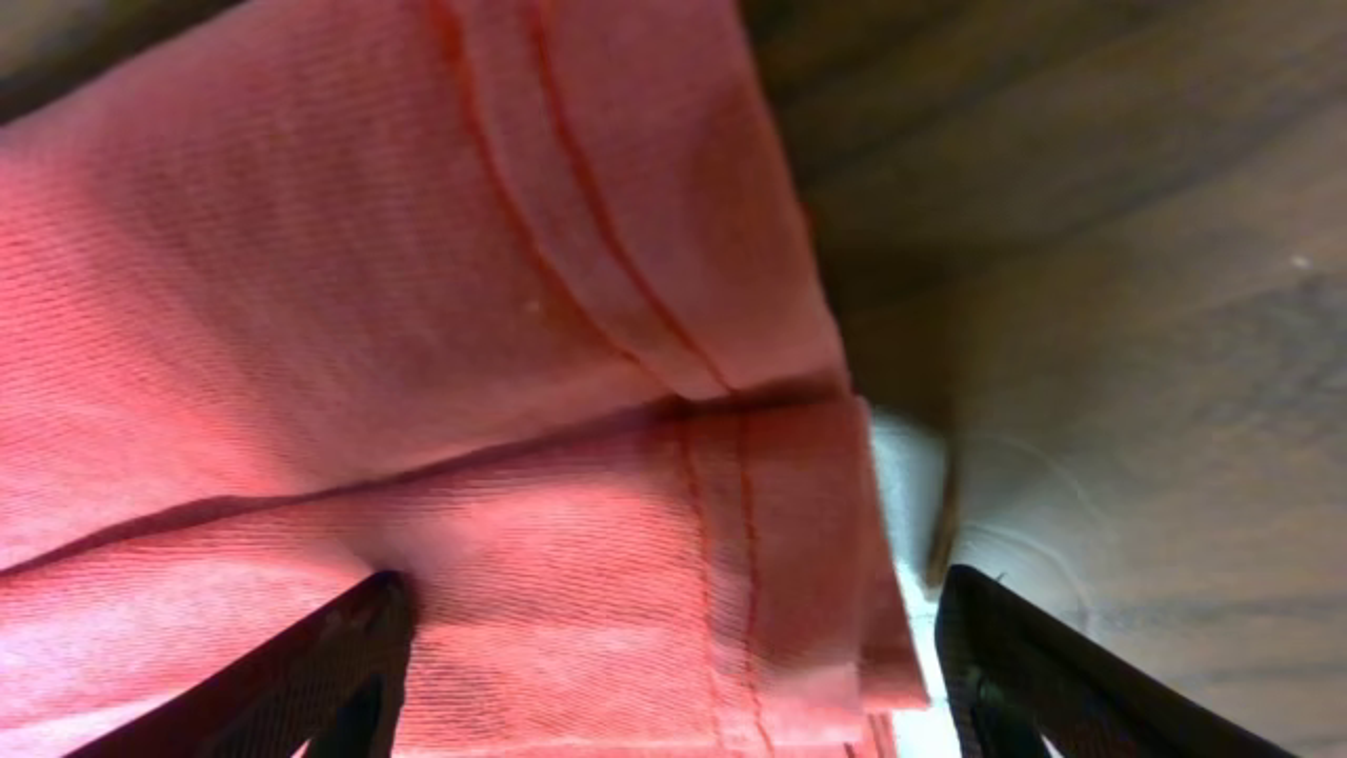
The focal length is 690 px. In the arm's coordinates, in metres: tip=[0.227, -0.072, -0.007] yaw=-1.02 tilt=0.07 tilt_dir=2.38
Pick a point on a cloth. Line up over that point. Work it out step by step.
Cloth: at (417, 335)
Where the gripper would land: (665, 626)
Offset right in the image ≈ -0.025 m
Offset up in the image ≈ 0.045 m
Image right, in the arm's axes = (cos(yaw), sin(yaw)) = (cos(-1.02), sin(-1.02)) = (0.523, -0.852)
Image up, in the arm's axes = (-sin(yaw), cos(yaw)) = (0.852, 0.523)
Move = offset right × image right + offset up × image up = -0.025 × (0.523, -0.852) + 0.045 × (0.852, 0.523) = (0.025, 0.045) m
Goal = tip + move = (0.227, -0.072) + (0.025, 0.045) = (0.252, -0.027) m
Distance to move = √(0.025² + 0.045²) = 0.051 m
Lined up before the move (within 0.02 m)? 0.051 ≥ 0.02, so no
